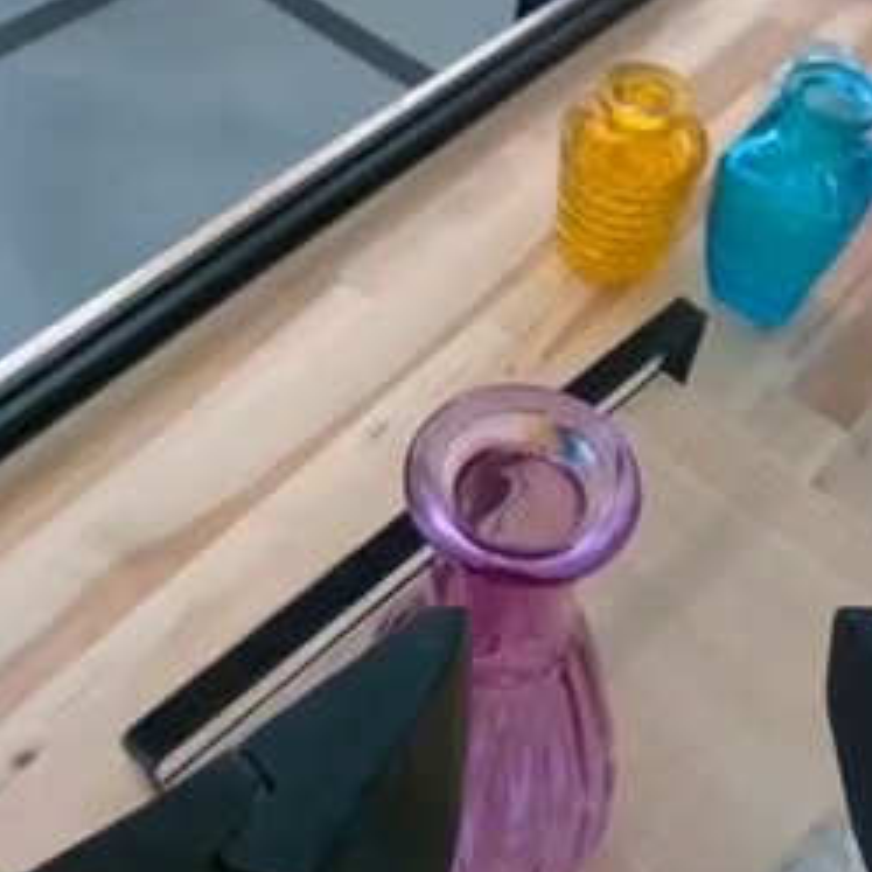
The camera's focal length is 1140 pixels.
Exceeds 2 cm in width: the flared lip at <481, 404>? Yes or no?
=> Yes
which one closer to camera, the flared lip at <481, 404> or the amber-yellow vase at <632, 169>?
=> The flared lip
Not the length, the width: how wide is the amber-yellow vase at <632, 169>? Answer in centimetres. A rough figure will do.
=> 7 cm
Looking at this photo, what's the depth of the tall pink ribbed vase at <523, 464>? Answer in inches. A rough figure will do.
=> 7 in
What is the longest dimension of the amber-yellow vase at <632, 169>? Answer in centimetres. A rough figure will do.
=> 11 cm
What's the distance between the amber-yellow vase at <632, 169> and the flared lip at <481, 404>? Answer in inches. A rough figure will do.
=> 15 in
